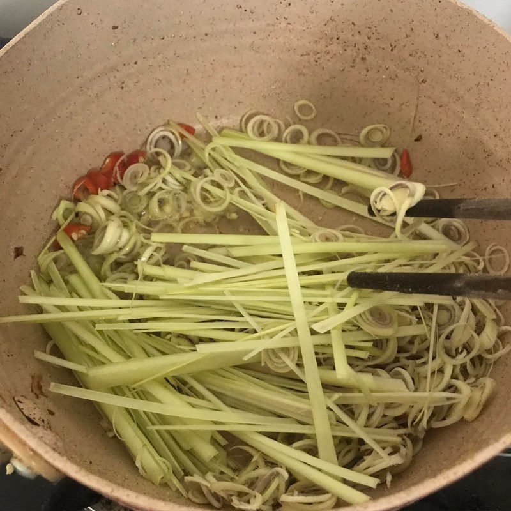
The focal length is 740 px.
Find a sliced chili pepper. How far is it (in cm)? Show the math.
Position in the image: (75, 232)
Endpoints: (54, 243), (89, 225)
Span in the image = sqrt((89 - 54)**2 + (243 - 225)**2) = 39 px
Physical span ~ 1.6 cm
Distance from the camera = focal length * physical span / span in the image = 740 * 1.6 / 39 = 30.4 cm
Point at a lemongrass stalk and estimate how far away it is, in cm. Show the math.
Position in the image: (306, 342)
Endpoints: (279, 202), (329, 461)
Span in the image = sqrt((329 - 279)**2 + (461 - 202)**2) = 264 px
Physical span ~ 9.3 cm
Distance from the camera = focal length * physical span / span in the image = 740 * 9.3 / 264 = 26.1 cm
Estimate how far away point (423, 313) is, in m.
0.284
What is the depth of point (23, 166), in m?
0.286
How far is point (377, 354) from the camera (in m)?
0.278
